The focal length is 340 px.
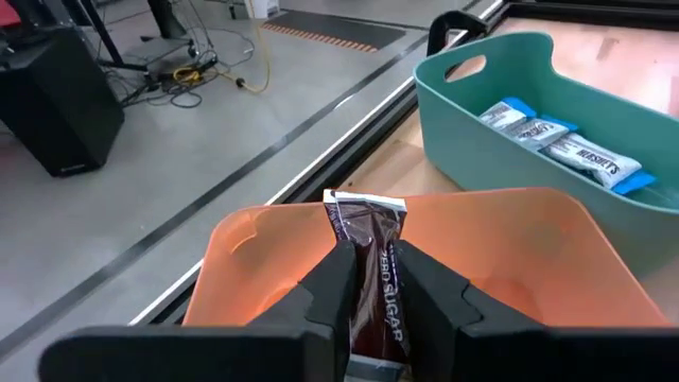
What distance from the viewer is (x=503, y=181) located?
0.216 meters

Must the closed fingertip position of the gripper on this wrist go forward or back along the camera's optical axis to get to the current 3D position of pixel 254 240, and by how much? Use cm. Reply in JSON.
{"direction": "forward", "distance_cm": 8.4}

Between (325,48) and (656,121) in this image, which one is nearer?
(656,121)

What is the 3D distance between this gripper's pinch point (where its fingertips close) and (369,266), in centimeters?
1.0

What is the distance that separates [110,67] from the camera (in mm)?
2651

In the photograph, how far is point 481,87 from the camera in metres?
0.309

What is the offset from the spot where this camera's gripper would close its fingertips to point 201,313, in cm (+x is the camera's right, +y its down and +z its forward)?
(-7.3, 3.4, 4.2)

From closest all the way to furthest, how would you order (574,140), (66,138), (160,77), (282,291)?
(282,291)
(574,140)
(66,138)
(160,77)

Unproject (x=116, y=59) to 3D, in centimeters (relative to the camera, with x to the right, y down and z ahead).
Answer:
(-171.6, -101.7, 257.9)

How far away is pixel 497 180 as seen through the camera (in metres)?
0.221

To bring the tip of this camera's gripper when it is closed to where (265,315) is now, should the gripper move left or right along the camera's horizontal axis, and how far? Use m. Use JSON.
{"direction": "left", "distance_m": 0.024}

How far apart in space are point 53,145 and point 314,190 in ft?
6.763

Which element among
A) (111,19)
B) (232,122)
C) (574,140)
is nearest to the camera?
(574,140)

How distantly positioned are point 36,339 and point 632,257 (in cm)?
163.9

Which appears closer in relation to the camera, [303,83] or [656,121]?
[656,121]

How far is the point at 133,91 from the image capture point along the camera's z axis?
248.0cm

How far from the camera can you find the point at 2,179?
1.890 m

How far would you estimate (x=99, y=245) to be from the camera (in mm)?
1467

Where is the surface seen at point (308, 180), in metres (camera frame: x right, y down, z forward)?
(-0.028, -0.011, 0.277)

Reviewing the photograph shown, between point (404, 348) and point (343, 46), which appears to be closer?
point (404, 348)

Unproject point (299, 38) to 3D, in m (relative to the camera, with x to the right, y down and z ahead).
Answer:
(-0.380, -1.381, 3.043)

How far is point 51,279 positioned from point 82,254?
0.134 m

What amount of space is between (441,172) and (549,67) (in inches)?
5.22

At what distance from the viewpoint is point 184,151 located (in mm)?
1925

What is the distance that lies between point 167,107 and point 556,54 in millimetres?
2432

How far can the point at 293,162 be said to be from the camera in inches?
69.34

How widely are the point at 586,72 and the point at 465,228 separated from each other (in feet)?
1.112
